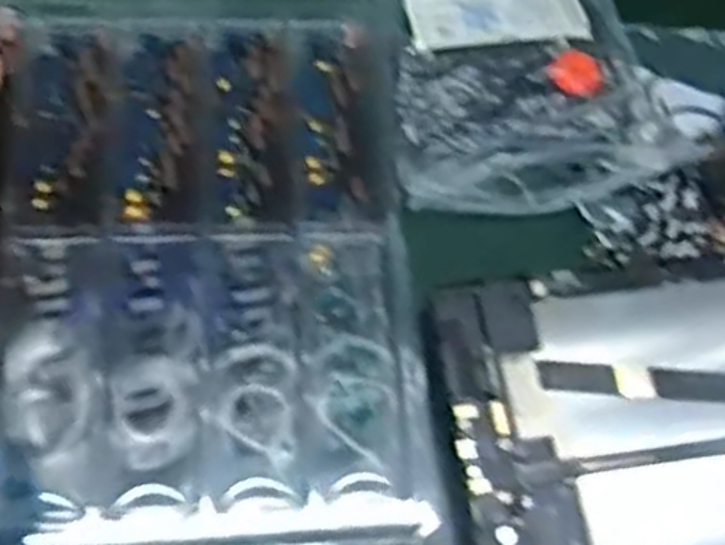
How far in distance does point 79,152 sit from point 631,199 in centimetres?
27.2

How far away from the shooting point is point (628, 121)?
51.7cm

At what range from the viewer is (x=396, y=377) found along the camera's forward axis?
42.8cm

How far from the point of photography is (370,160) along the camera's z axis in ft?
1.605

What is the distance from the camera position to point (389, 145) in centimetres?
49.4

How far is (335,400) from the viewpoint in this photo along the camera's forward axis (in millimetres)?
428

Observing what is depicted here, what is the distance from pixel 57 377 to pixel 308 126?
0.168 m

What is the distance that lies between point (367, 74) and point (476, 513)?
22.7cm

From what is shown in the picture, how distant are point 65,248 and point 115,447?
0.090 m

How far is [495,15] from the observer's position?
0.519 m

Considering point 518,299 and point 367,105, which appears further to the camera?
point 367,105

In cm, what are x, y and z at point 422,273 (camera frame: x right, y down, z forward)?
(2.7, 0.0, 45.6)

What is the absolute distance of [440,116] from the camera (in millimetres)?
503

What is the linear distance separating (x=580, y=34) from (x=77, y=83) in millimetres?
260

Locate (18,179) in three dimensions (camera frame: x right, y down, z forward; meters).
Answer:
(-0.156, -0.043, 0.457)

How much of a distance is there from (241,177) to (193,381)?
0.333 ft

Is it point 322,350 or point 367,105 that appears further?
point 367,105

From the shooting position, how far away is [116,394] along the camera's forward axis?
1.399 ft

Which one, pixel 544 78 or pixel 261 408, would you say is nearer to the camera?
pixel 261 408

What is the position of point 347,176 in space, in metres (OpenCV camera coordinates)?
(-0.007, -0.047, 0.483)

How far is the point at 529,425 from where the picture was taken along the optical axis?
0.424m
